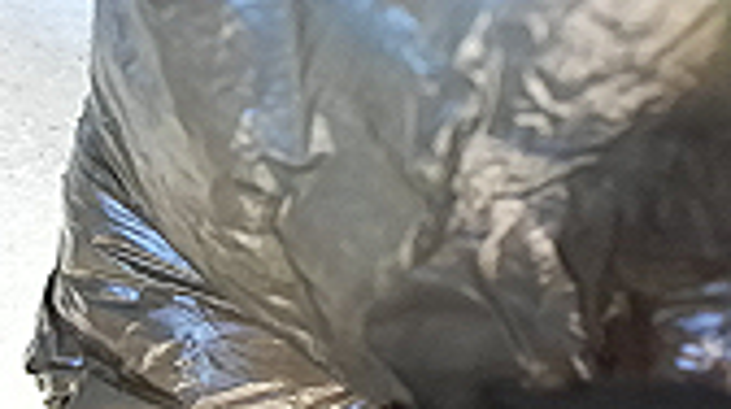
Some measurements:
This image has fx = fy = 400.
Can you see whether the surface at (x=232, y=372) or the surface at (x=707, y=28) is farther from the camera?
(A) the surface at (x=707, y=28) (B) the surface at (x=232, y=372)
B

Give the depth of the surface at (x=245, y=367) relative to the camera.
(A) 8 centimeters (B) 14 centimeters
B

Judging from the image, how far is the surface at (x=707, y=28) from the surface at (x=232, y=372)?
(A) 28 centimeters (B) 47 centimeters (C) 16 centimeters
C

